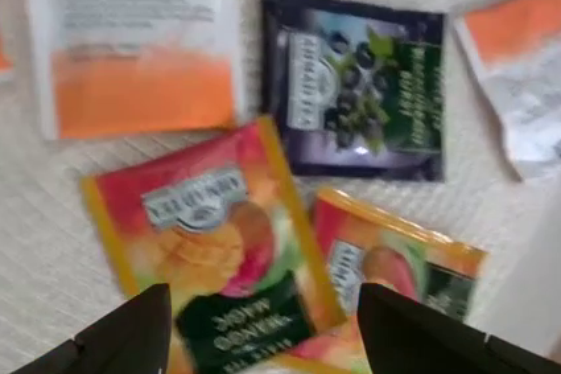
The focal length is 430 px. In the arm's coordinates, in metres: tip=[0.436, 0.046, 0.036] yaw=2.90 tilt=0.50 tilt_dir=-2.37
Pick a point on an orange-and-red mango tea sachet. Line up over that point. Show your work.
Orange-and-red mango tea sachet: at (203, 253)
Going straight down, the gripper lands at: (234, 290)
Gap right in the picture ≈ -0.010 m
Gap up in the picture ≈ 0.012 m
Picture right, in the arm's axes = (cos(yaw), sin(yaw)) = (cos(2.90), sin(2.90)) = (-0.971, 0.239)
Picture up, in the arm's axes = (-sin(yaw), cos(yaw)) = (-0.239, -0.971)
Move = gap right * picture right + gap up * picture up = -0.010 * (-0.971, 0.239) + 0.012 * (-0.239, -0.971) = (0.007, -0.014) m
Goal = tip + move = (0.436, 0.046) + (0.007, -0.014) = (0.443, 0.032) m
Length of the move = sqrt(0.007^2 + (-0.014)^2) = 0.016 m
Already lined up (within 0.02 m)? 0.016 < 0.02, so yes
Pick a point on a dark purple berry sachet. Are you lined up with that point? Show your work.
Dark purple berry sachet: at (357, 86)
Going straight down, the gripper lands at: (234, 290)
Gap right in the picture ≈ 0.047 m
Gap up in the picture ≈ 0.073 m
Picture right, in the arm's axes = (cos(yaw), sin(yaw)) = (cos(2.90), sin(2.90)) = (-0.971, 0.239)
Picture up, in the arm's axes = (-sin(yaw), cos(yaw)) = (-0.239, -0.971)
Move = gap right * picture right + gap up * picture up = 0.047 * (-0.971, 0.239) + 0.073 * (-0.239, -0.971) = (-0.063, -0.060) m
Goal = tip + move = (0.436, 0.046) + (-0.063, -0.060) = (0.373, -0.014) m
Length of the move = sqrt((-0.063)^2 + (-0.060)^2) = 0.087 m
Lined up (within 0.02 m)? 0.087 >= 0.02, so no
